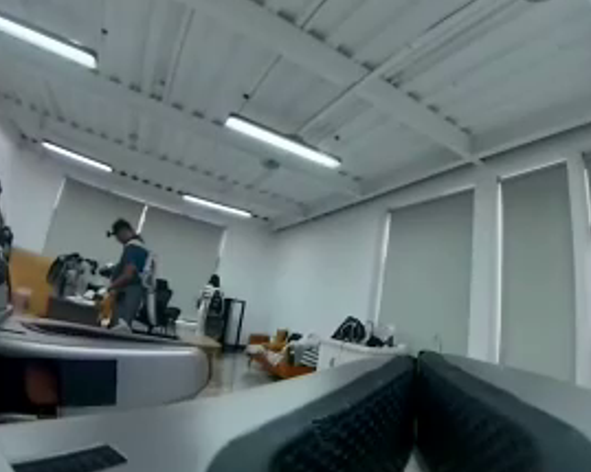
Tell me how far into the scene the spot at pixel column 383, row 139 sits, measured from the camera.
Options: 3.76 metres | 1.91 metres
3.76 metres
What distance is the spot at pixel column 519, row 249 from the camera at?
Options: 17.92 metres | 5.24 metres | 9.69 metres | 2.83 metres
2.83 metres
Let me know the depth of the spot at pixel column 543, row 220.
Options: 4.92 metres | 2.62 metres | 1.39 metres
2.62 metres
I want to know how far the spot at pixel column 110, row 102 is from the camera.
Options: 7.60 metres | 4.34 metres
4.34 metres
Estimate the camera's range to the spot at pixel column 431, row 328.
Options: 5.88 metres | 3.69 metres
3.69 metres
